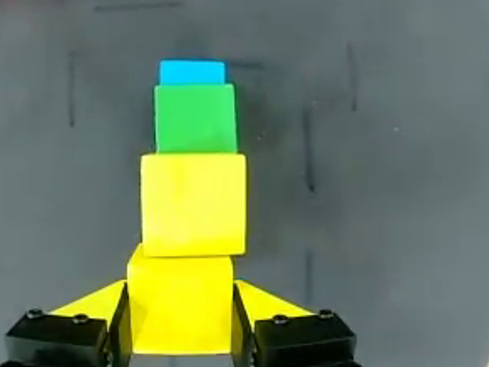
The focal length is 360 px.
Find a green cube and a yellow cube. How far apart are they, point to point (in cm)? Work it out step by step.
Green cube: at (195, 114), depth ≈ 13.0 cm
Yellow cube: at (191, 193), depth ≈ 10.0 cm
Gap in the image plane ≈ 2.6 cm
Depth gap = 13.0 − 10.0 = 3.0 cm
Straight-line distance = √(gap in the image plane² + depth gap²) = √(2.6² + 3.0²) = 4.0 cm
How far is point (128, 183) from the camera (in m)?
0.187
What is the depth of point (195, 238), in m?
0.101
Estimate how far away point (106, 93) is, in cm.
18.6
